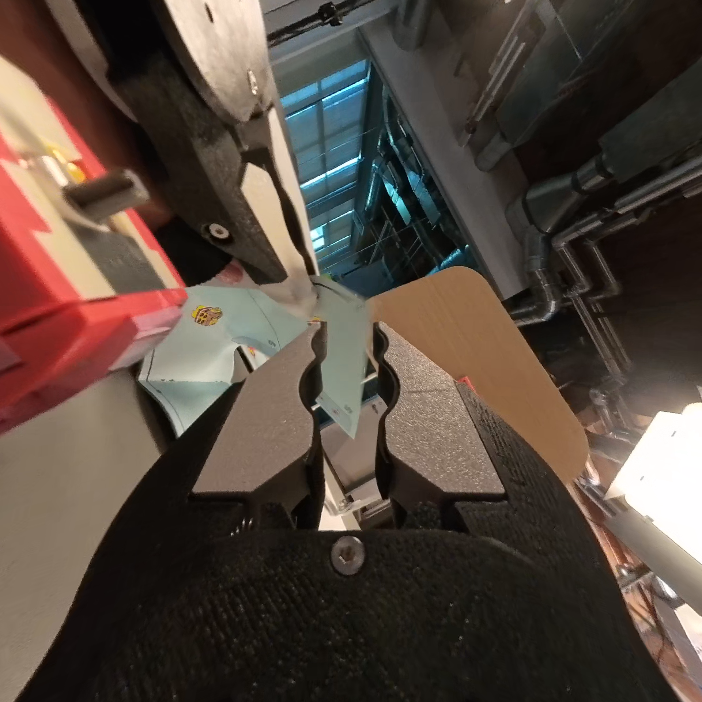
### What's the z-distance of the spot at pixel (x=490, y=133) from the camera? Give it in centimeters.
269.8 cm

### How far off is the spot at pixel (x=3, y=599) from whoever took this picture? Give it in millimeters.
79 mm

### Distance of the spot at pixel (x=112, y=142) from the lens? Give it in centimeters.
7.4 cm

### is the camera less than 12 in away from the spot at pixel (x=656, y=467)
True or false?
false

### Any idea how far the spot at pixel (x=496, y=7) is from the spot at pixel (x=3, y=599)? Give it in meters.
3.781 m

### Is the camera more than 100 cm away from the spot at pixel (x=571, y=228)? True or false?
true

